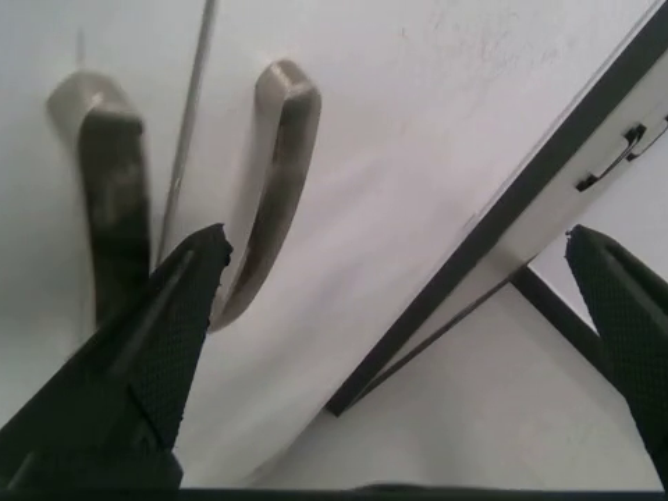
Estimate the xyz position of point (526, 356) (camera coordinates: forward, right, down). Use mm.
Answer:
(953, 419, 232)

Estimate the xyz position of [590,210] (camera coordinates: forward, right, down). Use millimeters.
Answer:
(941, 555, -86)

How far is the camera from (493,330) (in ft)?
3.157

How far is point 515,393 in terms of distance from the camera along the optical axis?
0.874 m

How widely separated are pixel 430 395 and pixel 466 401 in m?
0.080

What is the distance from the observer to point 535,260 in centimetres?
104.3

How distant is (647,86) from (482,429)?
61.0 centimetres

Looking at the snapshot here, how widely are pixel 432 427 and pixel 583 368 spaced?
1.593 ft

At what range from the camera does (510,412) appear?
2.748 ft

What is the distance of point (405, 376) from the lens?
79.8 centimetres

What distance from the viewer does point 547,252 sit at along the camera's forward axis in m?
1.020

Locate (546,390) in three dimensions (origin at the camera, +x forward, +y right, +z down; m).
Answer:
(0.913, 0.444, 0.294)

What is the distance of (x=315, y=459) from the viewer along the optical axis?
642 mm

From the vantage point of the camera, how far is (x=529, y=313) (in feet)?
3.451

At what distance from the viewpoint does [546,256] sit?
102.4 cm
